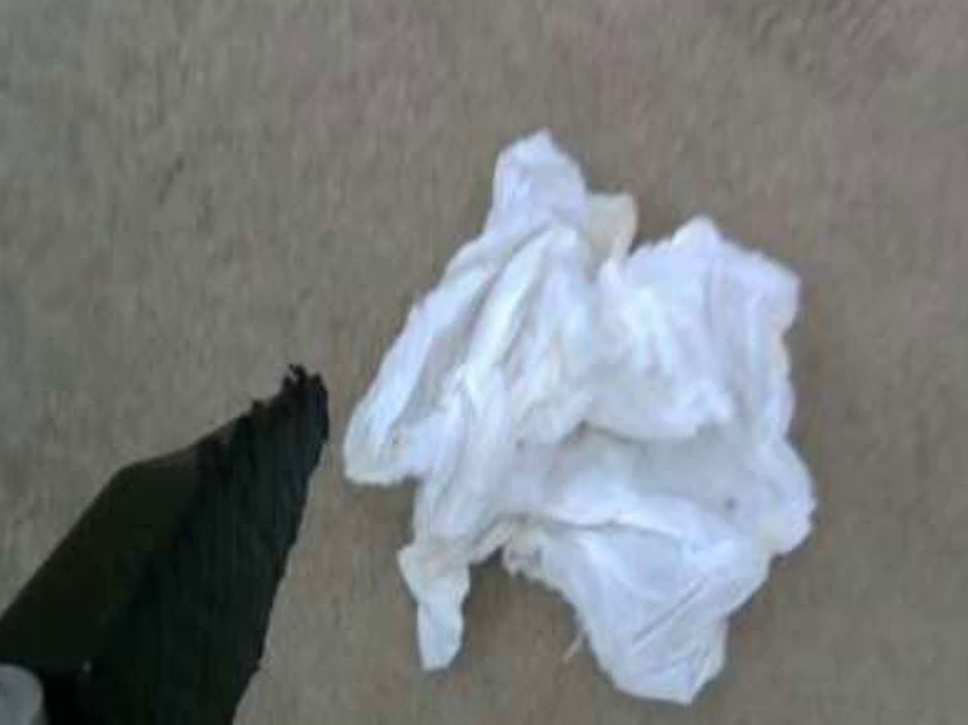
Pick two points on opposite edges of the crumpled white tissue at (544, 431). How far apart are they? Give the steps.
True size: about 9.8 cm
Endpoints: (392, 344), (772, 561)
Size in the image = sqrt((772 - 392)^2 + (561 - 344)^2) = 438 px
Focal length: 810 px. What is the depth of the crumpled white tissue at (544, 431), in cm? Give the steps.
Distance from the camera = focal length * true size / size in the image = 810 * 9.8 / 438 = 18.1 cm
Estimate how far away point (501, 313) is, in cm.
19.0
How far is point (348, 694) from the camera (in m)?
0.20
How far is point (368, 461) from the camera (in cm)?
18.7
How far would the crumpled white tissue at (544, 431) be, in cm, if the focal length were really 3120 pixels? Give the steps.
Distance from the camera = focal length * true size / size in the image = 3120 * 9.8 / 438 = 69.8 cm
